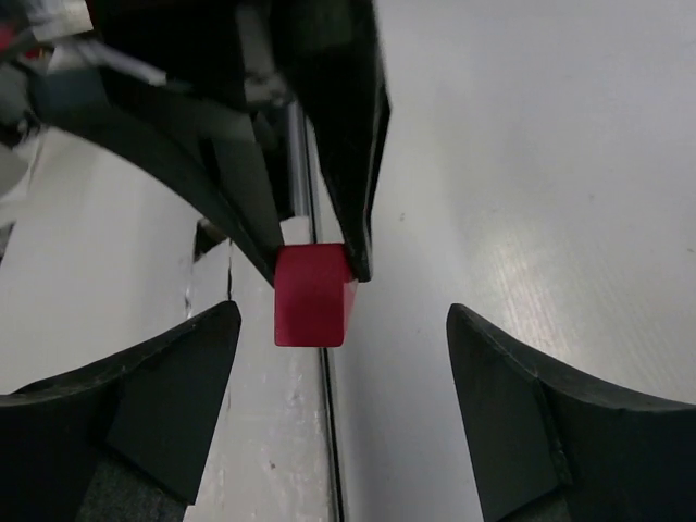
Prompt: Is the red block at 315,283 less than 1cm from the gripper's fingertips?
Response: nope

